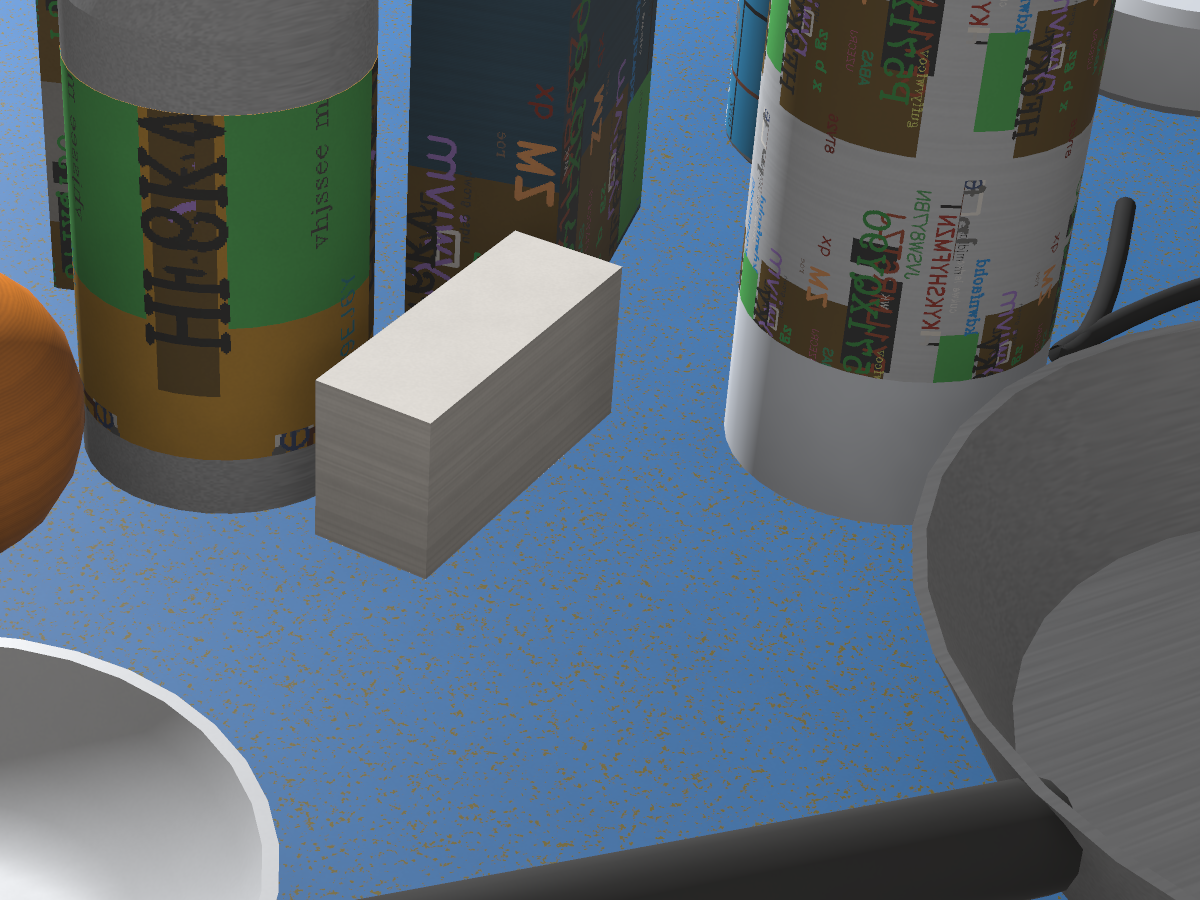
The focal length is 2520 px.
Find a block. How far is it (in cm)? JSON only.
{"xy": [464, 402], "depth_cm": 55.5}
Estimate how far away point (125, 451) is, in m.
0.581
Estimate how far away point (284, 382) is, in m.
0.568
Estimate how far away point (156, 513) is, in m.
0.582
